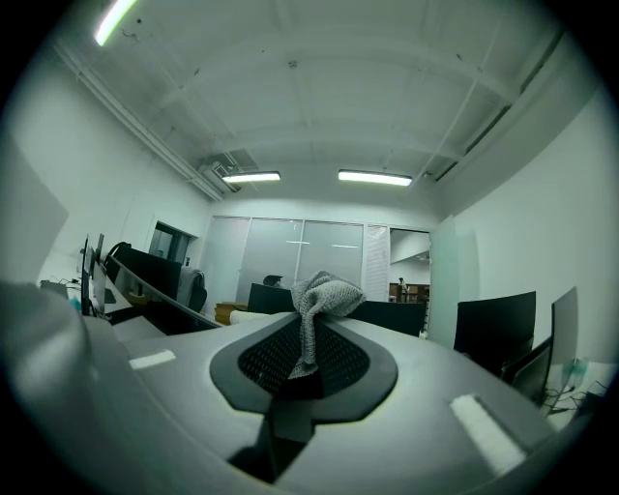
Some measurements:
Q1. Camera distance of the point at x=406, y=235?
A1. 2.58 metres

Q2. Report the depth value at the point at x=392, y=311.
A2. 0.40 metres

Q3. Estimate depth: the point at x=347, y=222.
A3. 2.74 metres

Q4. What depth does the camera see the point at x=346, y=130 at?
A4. 2.01 metres

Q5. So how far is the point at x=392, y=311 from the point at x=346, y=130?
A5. 2.64 metres

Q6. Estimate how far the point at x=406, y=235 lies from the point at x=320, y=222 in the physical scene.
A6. 1.74 metres

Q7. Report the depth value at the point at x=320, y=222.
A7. 2.82 metres

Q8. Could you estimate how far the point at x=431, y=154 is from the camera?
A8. 2.04 metres

